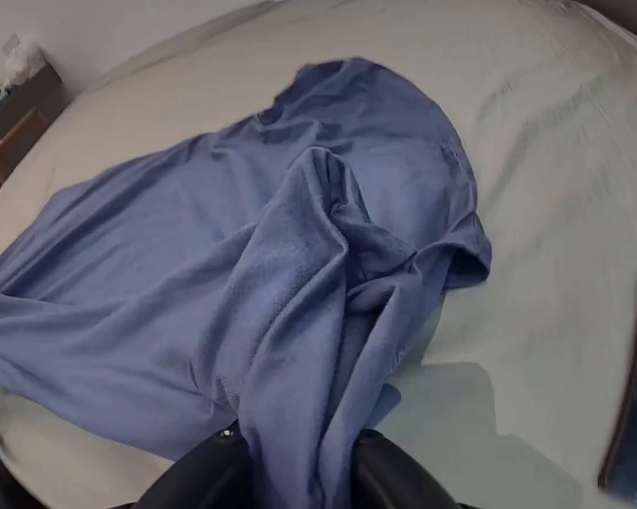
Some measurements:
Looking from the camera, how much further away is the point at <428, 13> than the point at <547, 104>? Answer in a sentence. In this image, the point at <428, 13> is behind the point at <547, 104> by roughly 267 mm.
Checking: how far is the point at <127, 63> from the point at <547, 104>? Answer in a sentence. The straight-line distance between the point at <127, 63> and the point at <547, 104> is 1537 mm.
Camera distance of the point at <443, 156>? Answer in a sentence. Relative to the camera, the point at <443, 156> sits at a depth of 288 mm.
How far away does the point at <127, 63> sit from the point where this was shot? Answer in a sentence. The range from the camera to the point at <127, 63> is 1140 mm.
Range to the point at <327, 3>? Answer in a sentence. The point at <327, 3> sits 810 mm from the camera.
